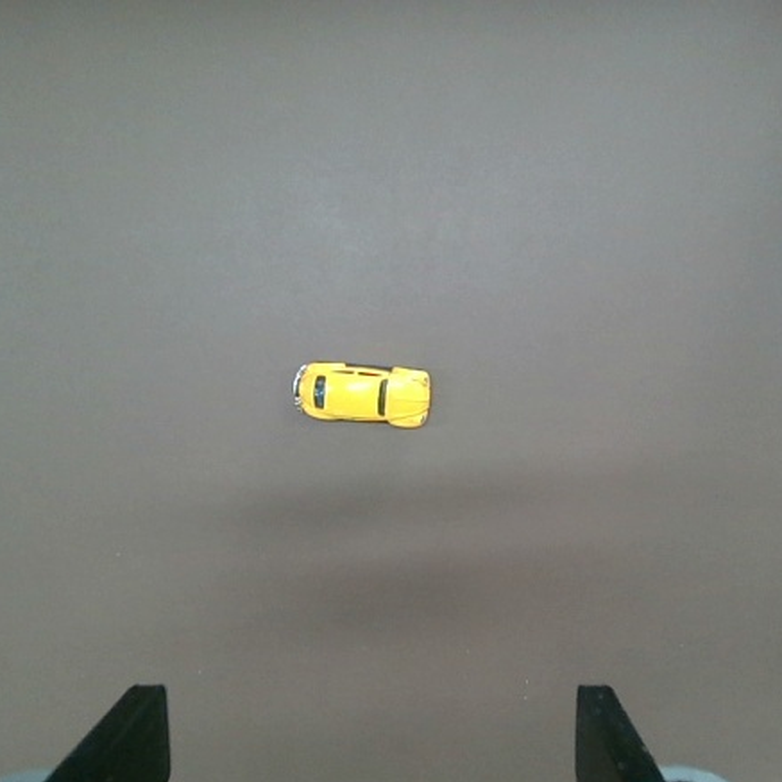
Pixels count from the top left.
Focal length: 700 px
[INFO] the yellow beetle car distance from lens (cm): 55.0
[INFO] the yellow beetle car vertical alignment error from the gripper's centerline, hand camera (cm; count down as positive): -6.3
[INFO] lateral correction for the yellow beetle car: left
